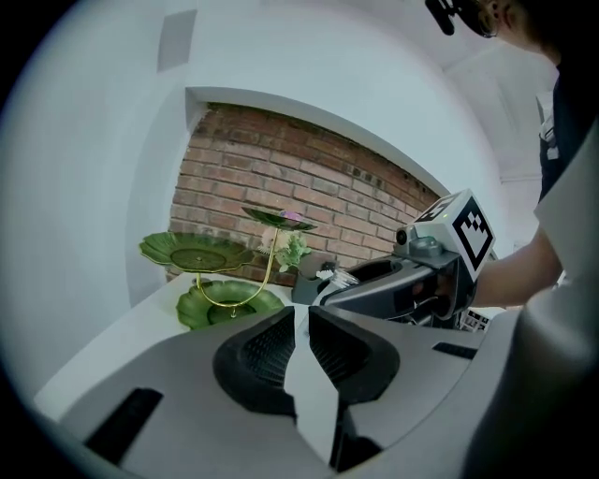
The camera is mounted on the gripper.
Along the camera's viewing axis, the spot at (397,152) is 0.476 metres out.
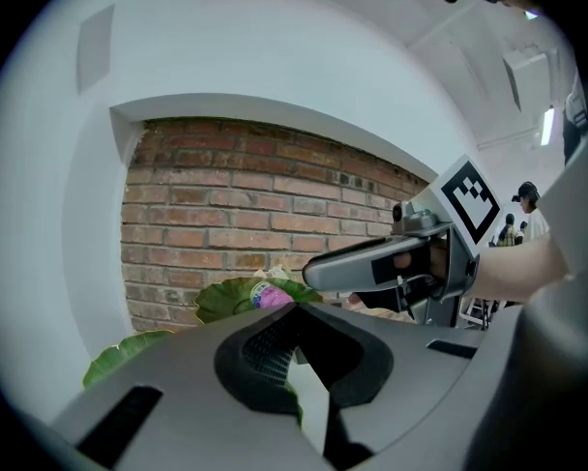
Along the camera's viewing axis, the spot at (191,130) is 0.337 metres out.
